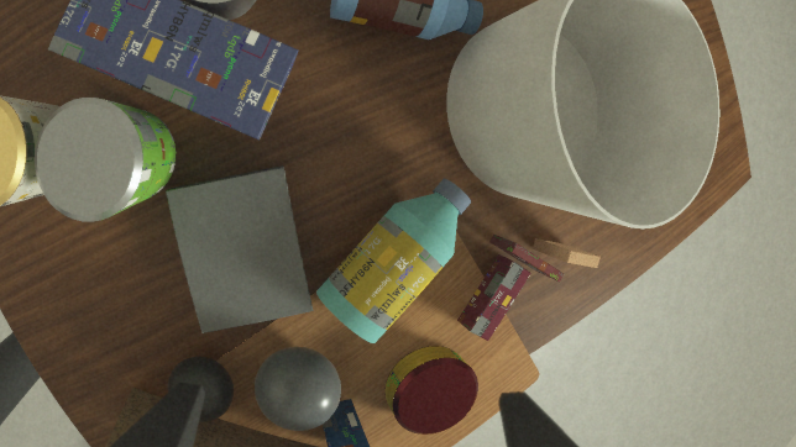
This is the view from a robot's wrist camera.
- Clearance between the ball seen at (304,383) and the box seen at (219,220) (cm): 2.6 centimetres
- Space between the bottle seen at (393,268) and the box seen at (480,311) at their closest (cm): 6.2 centimetres
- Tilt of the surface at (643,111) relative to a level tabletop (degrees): 89 deg
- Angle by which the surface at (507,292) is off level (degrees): 0 deg
